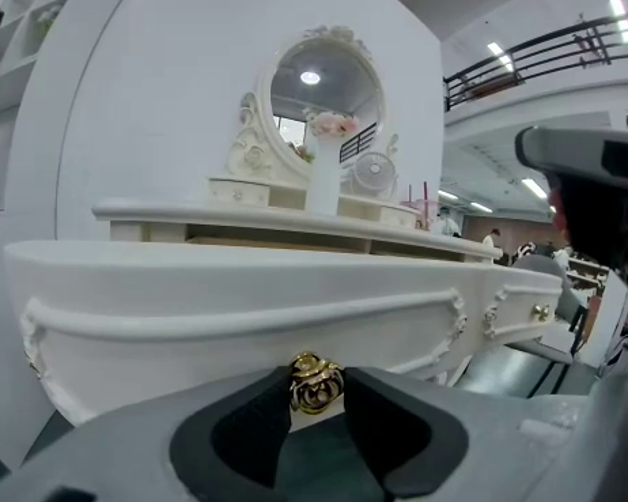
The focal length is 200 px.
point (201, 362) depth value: 97 millimetres
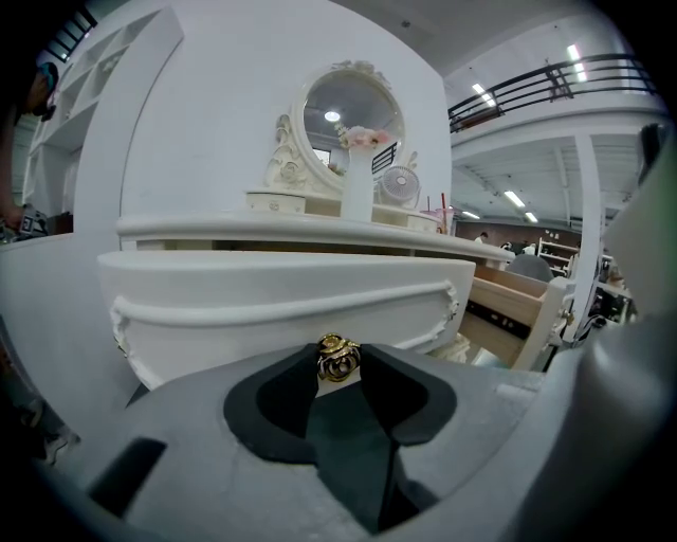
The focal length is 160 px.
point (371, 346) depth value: 97 millimetres
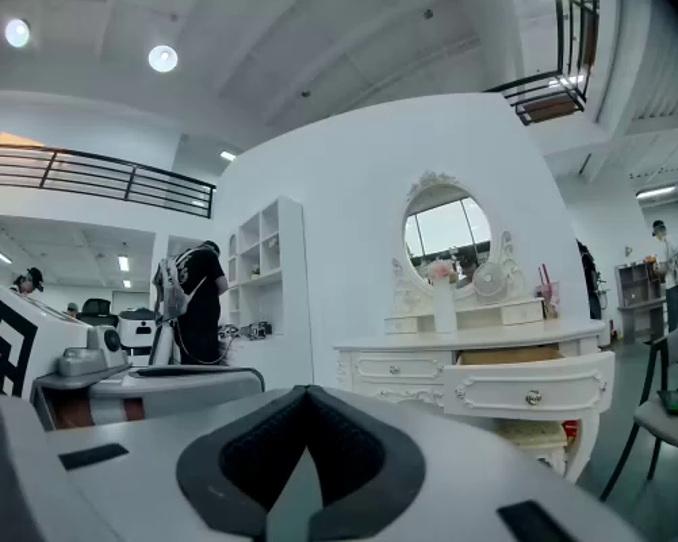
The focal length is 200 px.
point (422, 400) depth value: 626 millimetres
